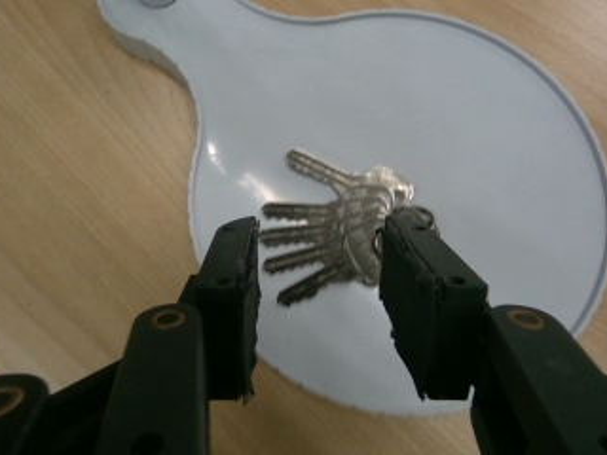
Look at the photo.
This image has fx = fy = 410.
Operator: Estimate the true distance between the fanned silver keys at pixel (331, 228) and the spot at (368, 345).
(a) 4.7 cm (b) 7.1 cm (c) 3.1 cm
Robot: (a) 4.7 cm
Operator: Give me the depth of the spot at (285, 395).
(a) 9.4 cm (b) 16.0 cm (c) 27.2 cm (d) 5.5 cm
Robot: (b) 16.0 cm
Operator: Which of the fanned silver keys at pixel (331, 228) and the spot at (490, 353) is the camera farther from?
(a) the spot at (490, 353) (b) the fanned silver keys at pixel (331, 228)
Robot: (b) the fanned silver keys at pixel (331, 228)
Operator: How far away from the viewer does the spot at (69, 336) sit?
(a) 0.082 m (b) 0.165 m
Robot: (b) 0.165 m
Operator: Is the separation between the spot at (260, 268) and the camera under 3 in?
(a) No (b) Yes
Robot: (a) No
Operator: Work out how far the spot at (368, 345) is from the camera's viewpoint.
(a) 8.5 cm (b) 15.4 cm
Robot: (b) 15.4 cm
